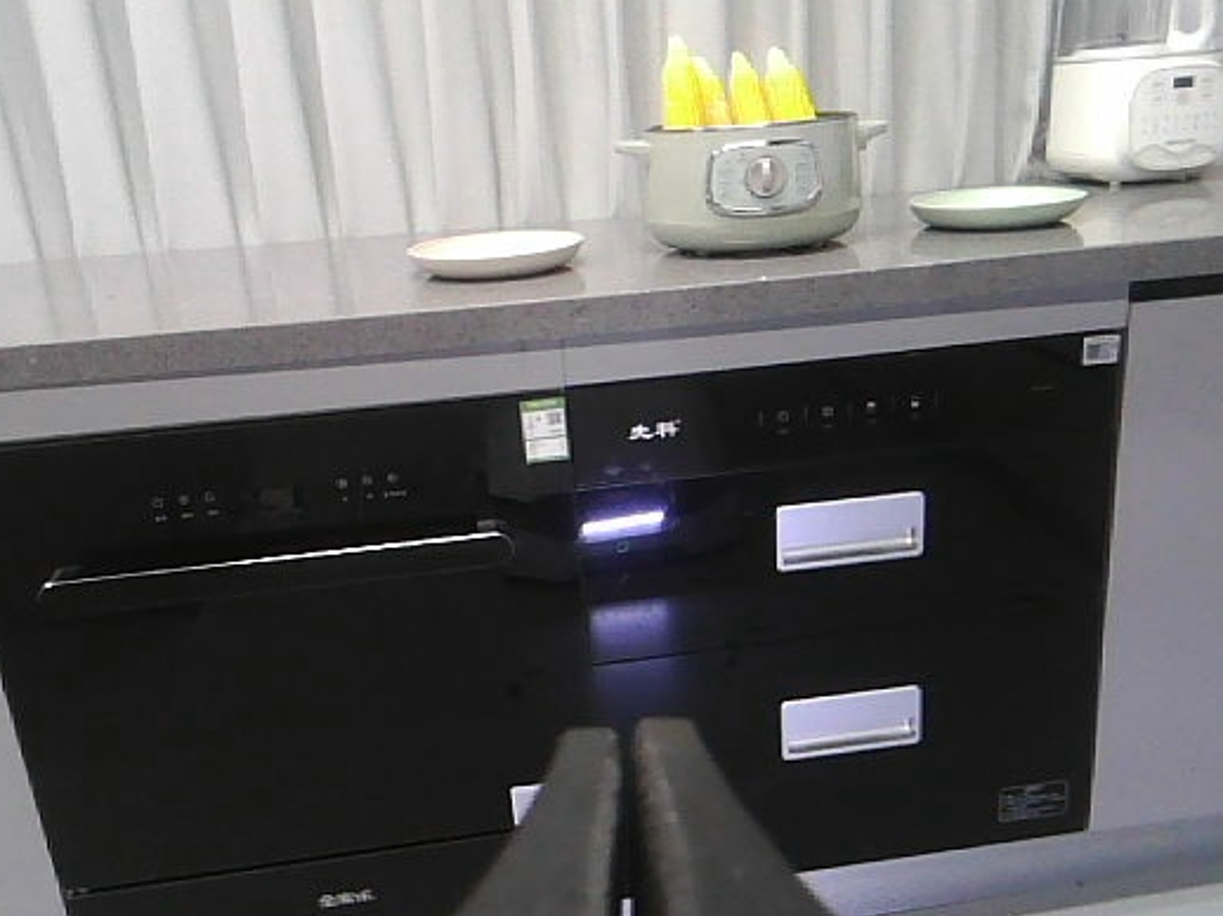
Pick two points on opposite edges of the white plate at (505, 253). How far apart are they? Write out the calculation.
Actual size ~ 16.9 cm
Opposite edges: (417, 261), (577, 248)
Apparent size = sqrt((577 - 417)**2 + (261 - 248)**2) = 161 px
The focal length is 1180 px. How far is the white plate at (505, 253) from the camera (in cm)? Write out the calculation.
Distance from the camera = focal length * actual size / apparent size = 1180 * 16.9 / 161 = 123.9 cm
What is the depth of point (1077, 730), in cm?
139.4
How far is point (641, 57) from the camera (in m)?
1.663
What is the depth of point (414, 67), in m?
1.640
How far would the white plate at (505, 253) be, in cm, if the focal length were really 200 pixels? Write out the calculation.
Distance from the camera = focal length * actual size / apparent size = 200 * 16.9 / 161 = 21.0 cm
